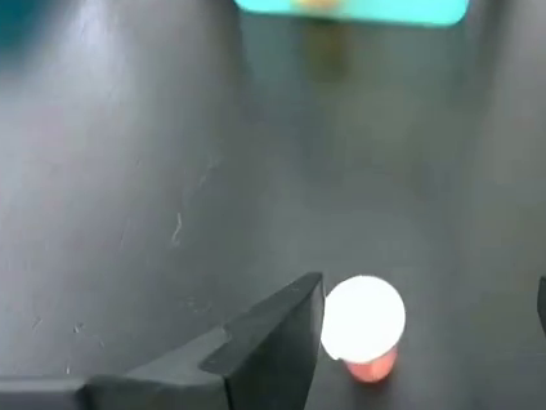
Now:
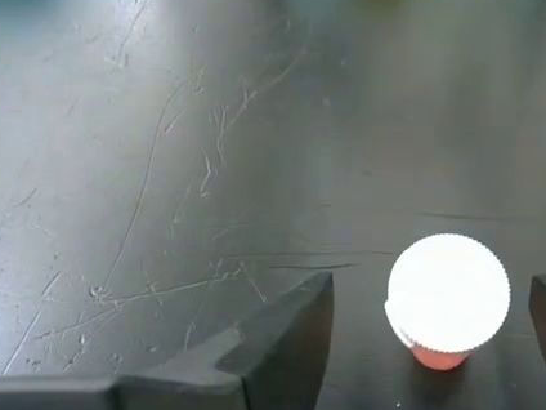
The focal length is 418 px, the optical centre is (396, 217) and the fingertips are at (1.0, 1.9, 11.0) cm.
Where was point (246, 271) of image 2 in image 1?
[215, 308]
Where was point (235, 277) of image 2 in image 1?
[205, 313]
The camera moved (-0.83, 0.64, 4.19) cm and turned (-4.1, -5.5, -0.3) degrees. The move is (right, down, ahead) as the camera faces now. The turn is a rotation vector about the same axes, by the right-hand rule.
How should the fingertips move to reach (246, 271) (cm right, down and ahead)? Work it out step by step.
In image 1: (215, 308)
Lens distortion: small, but the parallax is too slight for a reliable depth
Estimated depth ≈ 16.3 cm
Right of the camera = (x − centre x) × depth ÷ focal length = (246 − 396) × 16.3 ÷ 418 = -5.8 cm
Down from the camera = (y − centre y) × depth ÷ focal length = (271 − 217) × 16.3 ÷ 418 = 2.1 cm
From the fingertips = (right, down, depth) − fingertips = (-5.8, 2.1, 16.3) − (1.0, 1.9, 11.0) = (-6.8, 0.2, 5.3) cm
Between the fingers? no
